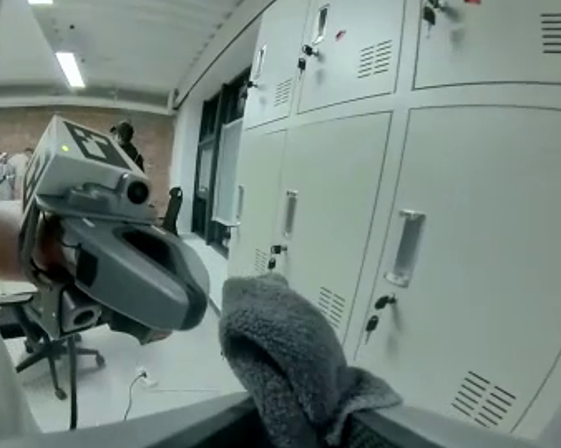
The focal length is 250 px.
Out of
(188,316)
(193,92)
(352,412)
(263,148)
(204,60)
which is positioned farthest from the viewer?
(193,92)

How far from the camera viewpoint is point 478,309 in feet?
0.771

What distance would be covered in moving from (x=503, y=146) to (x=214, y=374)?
182.9 cm

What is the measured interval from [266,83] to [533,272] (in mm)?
773

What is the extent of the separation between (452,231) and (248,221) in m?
0.584

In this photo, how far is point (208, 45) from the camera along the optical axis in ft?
9.624

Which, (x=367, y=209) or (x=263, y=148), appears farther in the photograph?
(x=263, y=148)

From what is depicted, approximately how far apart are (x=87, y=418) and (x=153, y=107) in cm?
481.6

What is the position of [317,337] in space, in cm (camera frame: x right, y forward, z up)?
(1.4, 8.5, -4.2)

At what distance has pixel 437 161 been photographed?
298 mm

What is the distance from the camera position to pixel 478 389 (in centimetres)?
21.3

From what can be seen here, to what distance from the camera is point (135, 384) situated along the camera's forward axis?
1.283 m

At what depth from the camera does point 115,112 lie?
4.110 metres

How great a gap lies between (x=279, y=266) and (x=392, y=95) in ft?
1.423

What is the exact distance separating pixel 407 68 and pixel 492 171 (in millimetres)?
210

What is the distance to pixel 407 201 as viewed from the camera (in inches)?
13.19

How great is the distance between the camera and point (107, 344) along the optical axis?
159.8cm

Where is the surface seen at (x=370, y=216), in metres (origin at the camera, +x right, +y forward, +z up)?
(0.145, 0.388, 0.014)

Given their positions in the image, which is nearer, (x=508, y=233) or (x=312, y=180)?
(x=508, y=233)

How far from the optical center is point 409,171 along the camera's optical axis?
0.335 meters

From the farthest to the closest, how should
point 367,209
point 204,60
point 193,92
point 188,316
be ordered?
point 193,92 > point 204,60 > point 367,209 > point 188,316

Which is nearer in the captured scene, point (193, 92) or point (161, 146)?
point (193, 92)

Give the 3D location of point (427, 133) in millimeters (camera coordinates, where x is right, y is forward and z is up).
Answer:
(199, 311, 132)
